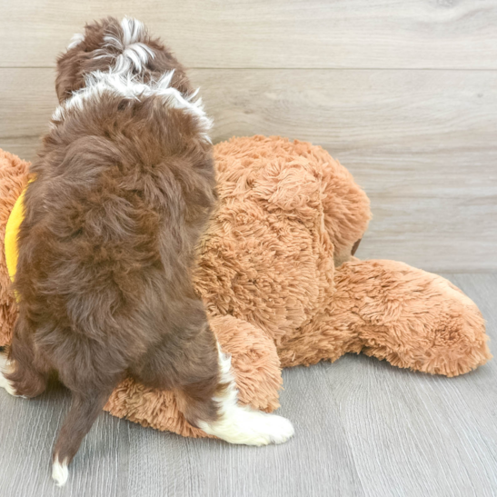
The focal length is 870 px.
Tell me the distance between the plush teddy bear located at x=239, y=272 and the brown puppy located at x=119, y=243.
5 inches.

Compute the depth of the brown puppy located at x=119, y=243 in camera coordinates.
23 inches.

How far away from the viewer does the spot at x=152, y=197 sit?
24 inches.

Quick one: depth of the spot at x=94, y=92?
25 inches.

